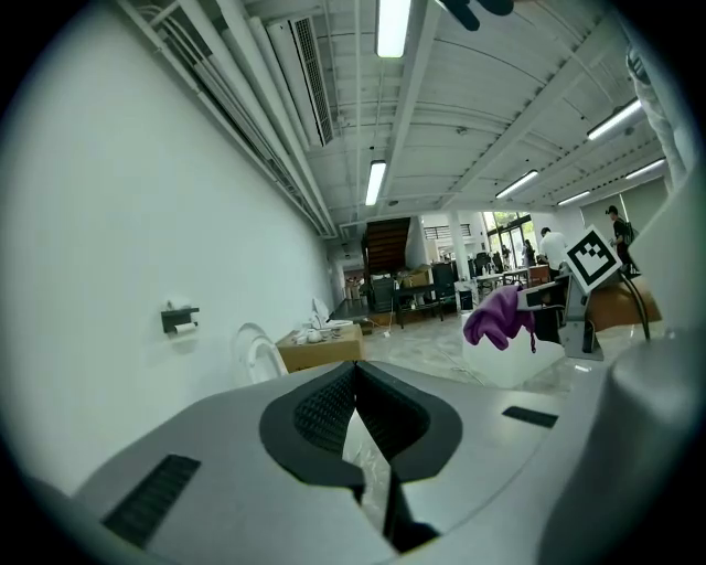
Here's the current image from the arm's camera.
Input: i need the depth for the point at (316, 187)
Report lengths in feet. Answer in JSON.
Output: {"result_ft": 7.1}
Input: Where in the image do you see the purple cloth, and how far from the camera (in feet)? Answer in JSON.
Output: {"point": [496, 315], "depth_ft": 0.7}
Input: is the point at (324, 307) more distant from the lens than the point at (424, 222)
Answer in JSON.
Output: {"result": false}
